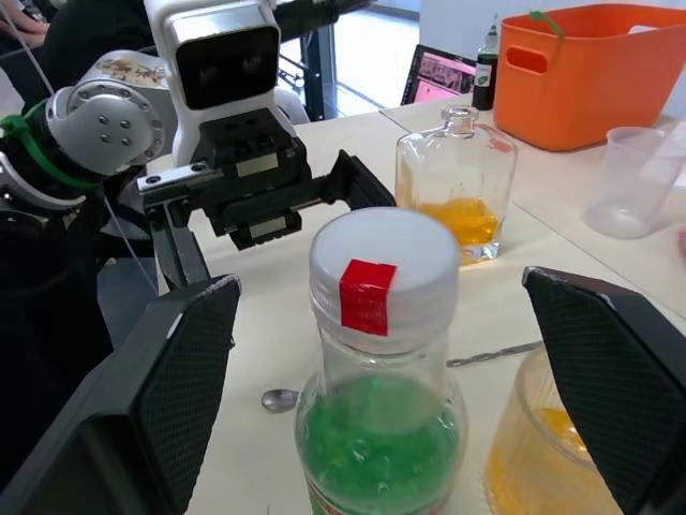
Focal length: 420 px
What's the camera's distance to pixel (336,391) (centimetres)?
The depth is 12.9 cm.
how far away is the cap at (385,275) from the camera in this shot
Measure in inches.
It's about 3.7 in away.
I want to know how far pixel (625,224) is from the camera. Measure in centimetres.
I'd say 41.7 cm.
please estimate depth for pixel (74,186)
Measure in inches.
Somewhere near 11.1 in.
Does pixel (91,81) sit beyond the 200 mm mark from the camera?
yes
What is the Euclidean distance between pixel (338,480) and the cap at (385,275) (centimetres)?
Close to 8.1 cm.
